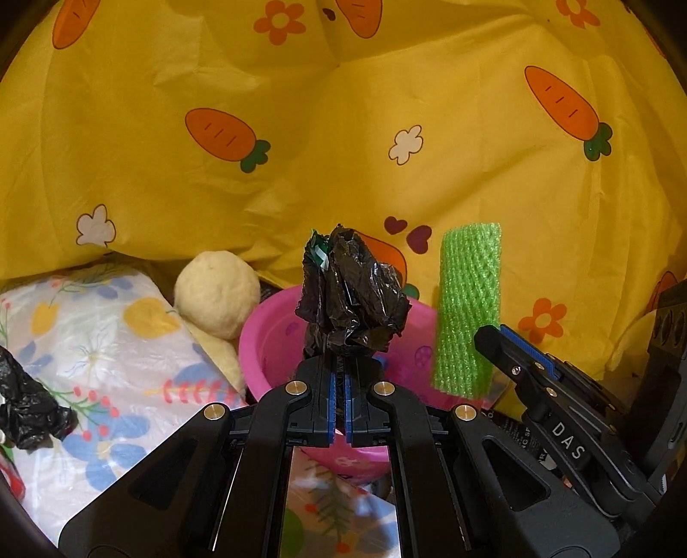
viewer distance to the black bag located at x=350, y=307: 3.6 in.
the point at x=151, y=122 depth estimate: 10.3 in.
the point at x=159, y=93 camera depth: 9.8 in.
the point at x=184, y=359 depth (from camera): 9.5 in.
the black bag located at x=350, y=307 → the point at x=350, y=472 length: 7.9 in.
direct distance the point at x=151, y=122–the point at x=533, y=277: 24.2 in.
